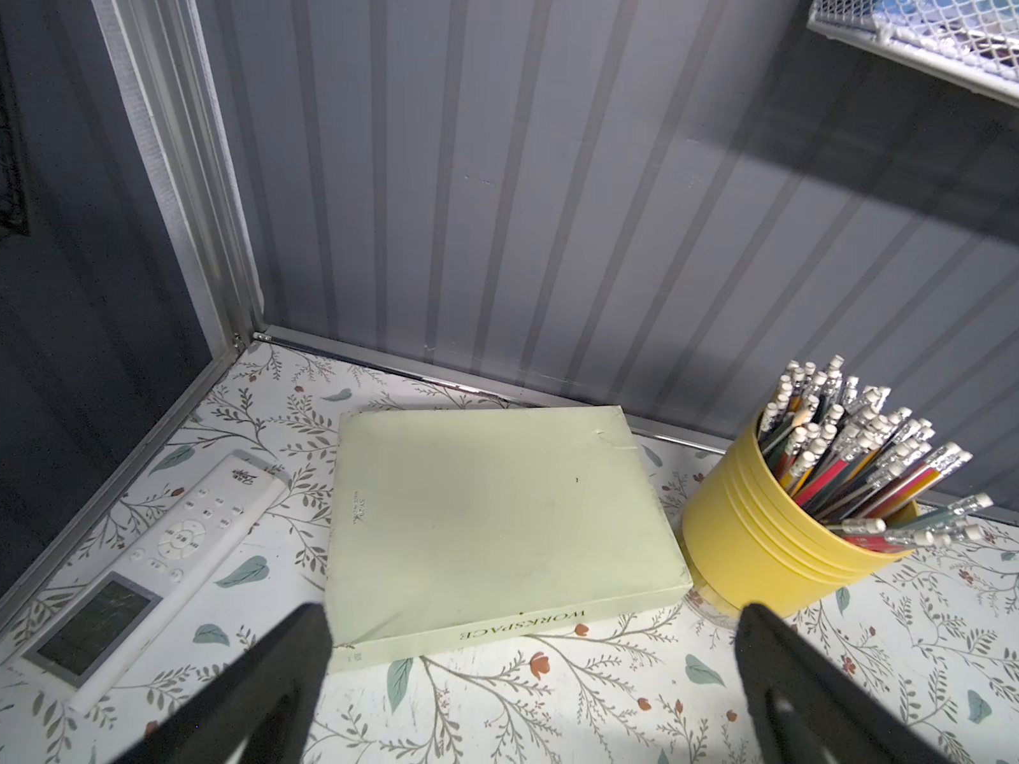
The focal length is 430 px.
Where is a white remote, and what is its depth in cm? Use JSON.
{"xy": [91, 643], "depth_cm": 25.1}
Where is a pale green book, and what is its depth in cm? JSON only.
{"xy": [502, 529], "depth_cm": 33.3}
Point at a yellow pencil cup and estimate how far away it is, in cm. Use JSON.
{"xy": [762, 552], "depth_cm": 29.0}
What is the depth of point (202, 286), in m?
0.426
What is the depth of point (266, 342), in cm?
46.6
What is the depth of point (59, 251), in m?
0.294
